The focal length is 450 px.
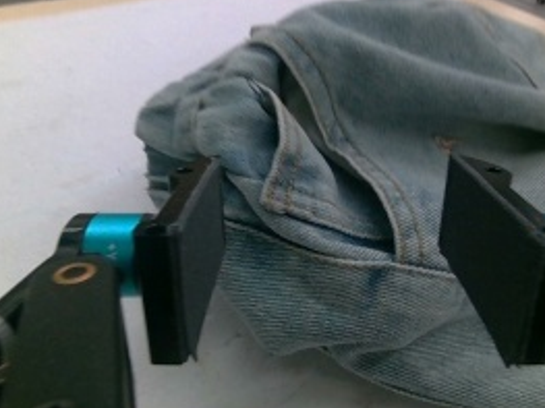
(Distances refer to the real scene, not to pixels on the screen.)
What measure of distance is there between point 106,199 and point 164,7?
240mm

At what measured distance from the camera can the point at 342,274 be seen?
5.38 inches

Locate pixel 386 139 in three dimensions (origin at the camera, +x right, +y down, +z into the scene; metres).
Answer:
(0.047, -0.026, 0.181)

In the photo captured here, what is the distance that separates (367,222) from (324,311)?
31mm

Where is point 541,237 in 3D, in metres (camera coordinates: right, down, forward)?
(0.044, 0.005, 0.071)

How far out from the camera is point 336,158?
0.535ft

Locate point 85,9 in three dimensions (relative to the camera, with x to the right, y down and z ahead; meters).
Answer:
(-0.153, -0.161, 0.370)

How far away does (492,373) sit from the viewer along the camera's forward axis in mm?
149

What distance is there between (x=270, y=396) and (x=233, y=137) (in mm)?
91

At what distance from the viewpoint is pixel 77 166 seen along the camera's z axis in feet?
0.768

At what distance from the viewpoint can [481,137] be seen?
0.196m

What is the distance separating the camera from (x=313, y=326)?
13.5 centimetres

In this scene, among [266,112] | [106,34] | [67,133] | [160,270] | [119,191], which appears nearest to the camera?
[160,270]

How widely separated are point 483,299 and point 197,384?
10.9 centimetres

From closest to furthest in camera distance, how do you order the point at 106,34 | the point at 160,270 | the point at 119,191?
the point at 160,270
the point at 119,191
the point at 106,34

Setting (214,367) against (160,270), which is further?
(214,367)

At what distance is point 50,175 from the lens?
8.98 inches

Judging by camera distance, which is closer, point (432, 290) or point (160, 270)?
point (160, 270)

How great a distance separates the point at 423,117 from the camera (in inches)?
7.29

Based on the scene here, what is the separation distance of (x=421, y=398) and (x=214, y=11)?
35.7 cm

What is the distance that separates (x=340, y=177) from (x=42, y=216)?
13.8 centimetres

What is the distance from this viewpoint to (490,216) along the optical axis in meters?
0.086

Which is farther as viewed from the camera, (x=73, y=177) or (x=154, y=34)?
(x=154, y=34)
